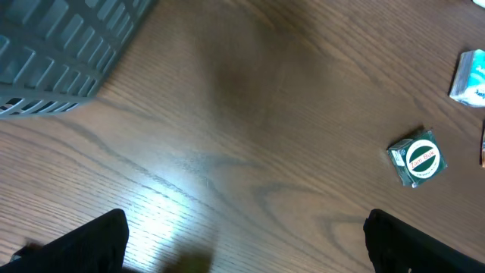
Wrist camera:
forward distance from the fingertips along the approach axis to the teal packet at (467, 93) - 279 mm
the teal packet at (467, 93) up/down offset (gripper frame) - 28 mm down
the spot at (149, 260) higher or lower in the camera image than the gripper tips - lower
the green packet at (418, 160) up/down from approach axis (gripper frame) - 113 mm down
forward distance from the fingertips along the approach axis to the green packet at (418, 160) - 231 mm
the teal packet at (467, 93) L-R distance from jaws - 327 mm to the right
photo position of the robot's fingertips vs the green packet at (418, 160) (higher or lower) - lower
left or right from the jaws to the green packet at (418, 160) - right
